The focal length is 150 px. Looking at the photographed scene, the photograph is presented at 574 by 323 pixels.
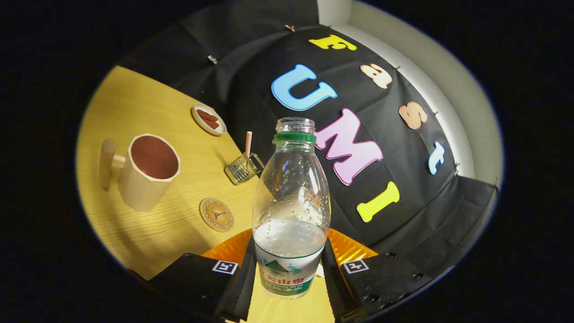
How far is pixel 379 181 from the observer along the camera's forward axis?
0.679m

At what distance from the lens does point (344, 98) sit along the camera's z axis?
2.190ft

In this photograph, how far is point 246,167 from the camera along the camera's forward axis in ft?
1.440

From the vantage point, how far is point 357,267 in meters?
0.061

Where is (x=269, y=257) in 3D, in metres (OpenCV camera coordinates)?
(-0.016, 0.078, 0.090)

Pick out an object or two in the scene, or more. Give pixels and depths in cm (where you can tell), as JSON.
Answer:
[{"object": "printed ring", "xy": [216, 214]}, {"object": "plain white wall", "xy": [453, 102]}, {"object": "round wooden handle", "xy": [107, 165]}, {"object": "striped straw", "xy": [248, 145], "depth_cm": 39.6}, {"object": "pale yellow wooden table", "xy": [148, 233]}, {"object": "black cloth wall", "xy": [251, 76], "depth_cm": 70.6}]

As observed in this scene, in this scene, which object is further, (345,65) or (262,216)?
(345,65)

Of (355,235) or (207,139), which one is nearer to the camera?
(207,139)

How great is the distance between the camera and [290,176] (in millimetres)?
97

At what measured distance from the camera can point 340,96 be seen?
2.193 ft

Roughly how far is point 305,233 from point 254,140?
686 millimetres

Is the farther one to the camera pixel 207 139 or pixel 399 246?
pixel 399 246

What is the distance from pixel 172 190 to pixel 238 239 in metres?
0.217

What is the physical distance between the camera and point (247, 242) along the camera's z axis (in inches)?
4.10

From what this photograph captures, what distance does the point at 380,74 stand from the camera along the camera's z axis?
2.092ft

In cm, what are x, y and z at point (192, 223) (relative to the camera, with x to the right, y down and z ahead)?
(-17.9, 11.6, 20.4)

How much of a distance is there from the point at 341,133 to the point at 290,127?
2.108ft

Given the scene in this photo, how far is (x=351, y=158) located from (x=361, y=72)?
637mm
